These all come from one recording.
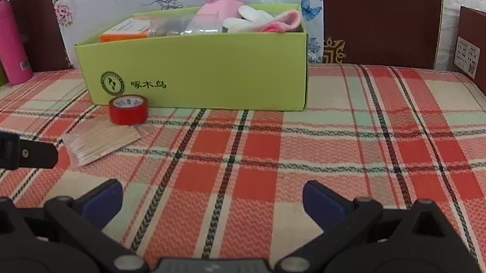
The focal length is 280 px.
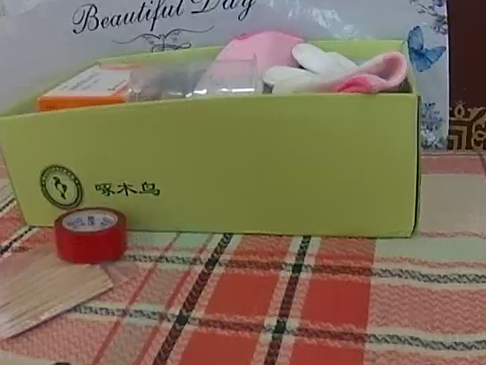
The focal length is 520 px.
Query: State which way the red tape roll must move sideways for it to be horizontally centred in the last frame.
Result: right
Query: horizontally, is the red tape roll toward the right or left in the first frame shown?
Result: left
